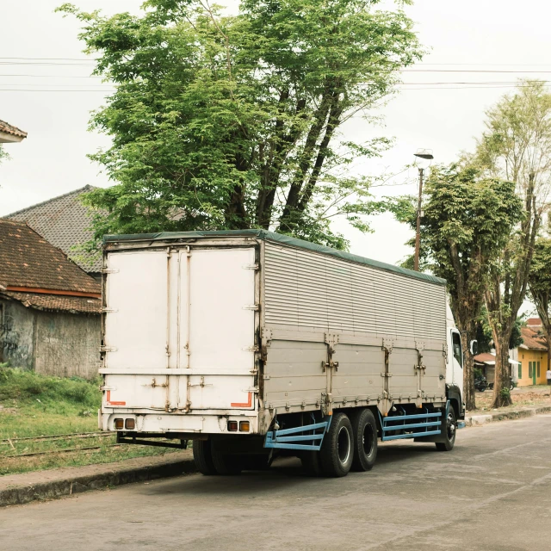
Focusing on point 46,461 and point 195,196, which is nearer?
point 46,461

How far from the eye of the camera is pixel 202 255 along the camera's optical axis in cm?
1152

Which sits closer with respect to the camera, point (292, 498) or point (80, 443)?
point (292, 498)

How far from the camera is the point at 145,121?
19.7 m

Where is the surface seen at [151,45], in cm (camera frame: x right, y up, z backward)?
(-275, 512, -1984)

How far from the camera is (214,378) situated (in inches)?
441

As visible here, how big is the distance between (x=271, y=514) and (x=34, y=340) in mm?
21888

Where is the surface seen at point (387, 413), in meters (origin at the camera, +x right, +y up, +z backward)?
(1.92, -2.37, -15.30)

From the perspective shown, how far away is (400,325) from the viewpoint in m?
15.9

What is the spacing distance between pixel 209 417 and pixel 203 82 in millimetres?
10155

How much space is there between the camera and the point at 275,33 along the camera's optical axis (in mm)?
21328

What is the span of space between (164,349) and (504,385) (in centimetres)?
2629

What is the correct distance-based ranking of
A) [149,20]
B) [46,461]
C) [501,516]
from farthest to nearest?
[149,20] > [46,461] > [501,516]

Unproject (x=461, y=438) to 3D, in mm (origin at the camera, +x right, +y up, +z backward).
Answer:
(4506, -3962, -21688)

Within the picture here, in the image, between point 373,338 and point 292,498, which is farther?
point 373,338

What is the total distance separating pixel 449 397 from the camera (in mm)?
18531

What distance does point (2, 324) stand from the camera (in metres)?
29.7

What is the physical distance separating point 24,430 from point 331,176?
939 centimetres

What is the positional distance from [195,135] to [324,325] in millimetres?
7791

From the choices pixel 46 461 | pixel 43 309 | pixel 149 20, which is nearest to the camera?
pixel 46 461

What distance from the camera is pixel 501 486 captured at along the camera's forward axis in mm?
12234

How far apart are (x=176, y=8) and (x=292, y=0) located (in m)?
2.70

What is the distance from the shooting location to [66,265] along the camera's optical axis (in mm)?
33969
